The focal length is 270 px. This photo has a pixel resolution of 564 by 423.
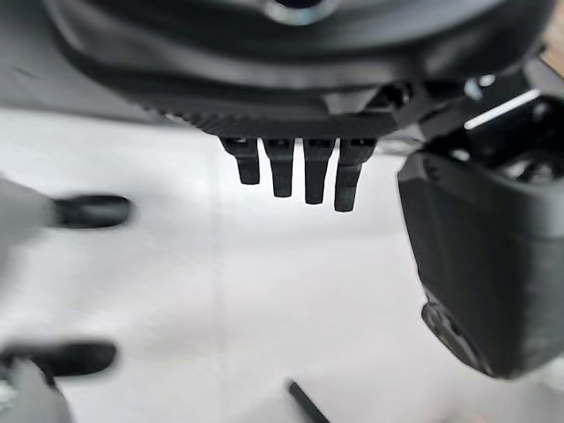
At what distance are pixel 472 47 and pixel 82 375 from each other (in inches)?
25.30

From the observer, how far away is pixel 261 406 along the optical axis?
0.64m

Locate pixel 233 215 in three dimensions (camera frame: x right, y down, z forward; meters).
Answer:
(-0.136, -0.011, 0.575)

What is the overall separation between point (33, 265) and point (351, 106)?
57.3 cm

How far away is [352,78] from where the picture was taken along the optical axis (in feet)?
0.18

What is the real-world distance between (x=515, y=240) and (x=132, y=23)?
88 millimetres

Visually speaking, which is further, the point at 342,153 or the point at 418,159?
the point at 342,153

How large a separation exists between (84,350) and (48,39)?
46.8cm

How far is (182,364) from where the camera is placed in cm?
54.8

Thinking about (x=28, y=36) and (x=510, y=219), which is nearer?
(x=510, y=219)

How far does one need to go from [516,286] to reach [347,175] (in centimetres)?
8.7

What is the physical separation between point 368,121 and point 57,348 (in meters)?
0.60

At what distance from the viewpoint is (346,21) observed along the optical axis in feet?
0.15

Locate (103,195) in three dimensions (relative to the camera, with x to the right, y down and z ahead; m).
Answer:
(-0.329, -0.043, 0.456)

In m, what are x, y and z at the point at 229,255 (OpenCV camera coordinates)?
(-0.145, 0.075, 0.579)

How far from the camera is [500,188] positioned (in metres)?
0.06

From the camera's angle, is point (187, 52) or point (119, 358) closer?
point (187, 52)

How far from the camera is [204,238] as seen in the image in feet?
1.80

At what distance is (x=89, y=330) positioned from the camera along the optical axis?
0.47m

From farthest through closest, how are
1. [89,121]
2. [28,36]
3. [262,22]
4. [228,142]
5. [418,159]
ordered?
[89,121]
[28,36]
[228,142]
[418,159]
[262,22]

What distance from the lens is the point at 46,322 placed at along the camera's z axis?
43.6cm

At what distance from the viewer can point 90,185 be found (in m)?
0.45

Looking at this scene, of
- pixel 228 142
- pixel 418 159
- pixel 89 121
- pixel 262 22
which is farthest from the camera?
pixel 89 121
